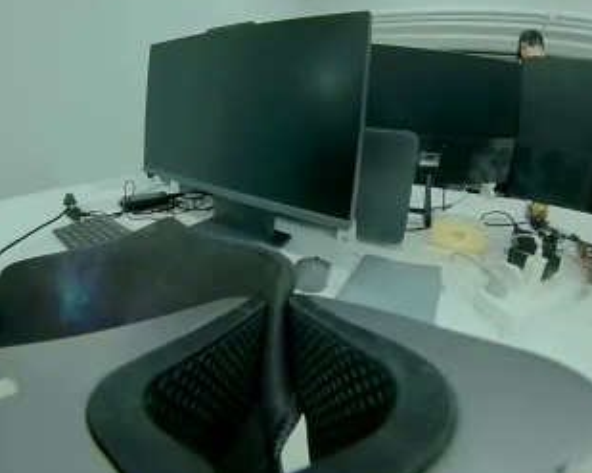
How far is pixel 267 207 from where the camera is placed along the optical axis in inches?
19.32

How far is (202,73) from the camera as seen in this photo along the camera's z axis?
0.485 m

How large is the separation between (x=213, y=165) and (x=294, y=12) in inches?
134.79

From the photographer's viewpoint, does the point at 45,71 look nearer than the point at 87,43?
Yes

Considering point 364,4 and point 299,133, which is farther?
point 364,4

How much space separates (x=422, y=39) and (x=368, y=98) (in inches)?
109.70

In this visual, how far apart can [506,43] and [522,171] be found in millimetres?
2784

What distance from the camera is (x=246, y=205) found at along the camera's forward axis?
611 mm

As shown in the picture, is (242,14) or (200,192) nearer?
(200,192)

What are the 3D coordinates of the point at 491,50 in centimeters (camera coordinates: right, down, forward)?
(207.9, -176.9, 225.3)

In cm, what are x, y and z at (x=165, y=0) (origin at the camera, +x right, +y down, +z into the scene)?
(-91.3, -158.8, 143.5)

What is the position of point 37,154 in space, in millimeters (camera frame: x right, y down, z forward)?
(-1329, -344, 1119)

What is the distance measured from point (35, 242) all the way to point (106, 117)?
4.176ft

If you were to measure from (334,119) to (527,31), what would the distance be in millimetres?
3259

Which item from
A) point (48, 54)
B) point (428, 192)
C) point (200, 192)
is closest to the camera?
point (428, 192)

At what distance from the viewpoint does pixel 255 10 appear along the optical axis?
88.06 inches

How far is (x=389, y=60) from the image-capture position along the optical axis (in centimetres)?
61.9

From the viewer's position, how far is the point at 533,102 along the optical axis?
0.558 meters

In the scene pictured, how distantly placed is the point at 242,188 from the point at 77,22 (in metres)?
1.595

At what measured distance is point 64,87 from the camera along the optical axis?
1.117 m

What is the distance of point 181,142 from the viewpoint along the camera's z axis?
566mm

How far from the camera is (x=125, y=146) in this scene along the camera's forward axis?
155.8 centimetres

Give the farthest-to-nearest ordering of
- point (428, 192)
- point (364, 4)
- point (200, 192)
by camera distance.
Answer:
1. point (364, 4)
2. point (200, 192)
3. point (428, 192)
